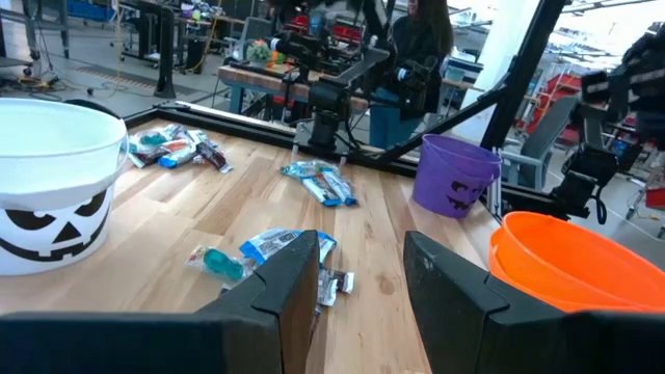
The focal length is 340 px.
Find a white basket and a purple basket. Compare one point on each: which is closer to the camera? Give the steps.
White basket: pixel (68, 178), depth ≈ 26.2 cm
Purple basket: pixel (458, 171), depth ≈ 57.5 cm
Depths: 26.2 < 57.5
Answer: white basket
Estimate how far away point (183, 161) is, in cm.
55.8
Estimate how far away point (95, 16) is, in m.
4.804
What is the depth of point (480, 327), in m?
0.063
